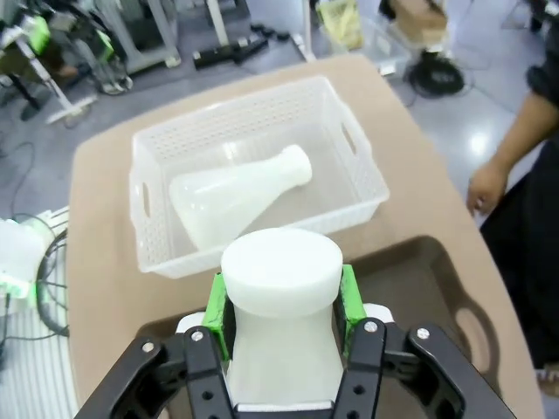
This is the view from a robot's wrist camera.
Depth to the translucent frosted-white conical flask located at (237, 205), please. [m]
0.428m
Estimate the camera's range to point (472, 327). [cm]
30.4cm
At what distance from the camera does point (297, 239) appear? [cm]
14.0cm
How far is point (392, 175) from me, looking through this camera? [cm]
43.6cm
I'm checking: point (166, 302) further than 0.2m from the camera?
yes
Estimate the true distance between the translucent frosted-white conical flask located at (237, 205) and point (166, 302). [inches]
6.7in
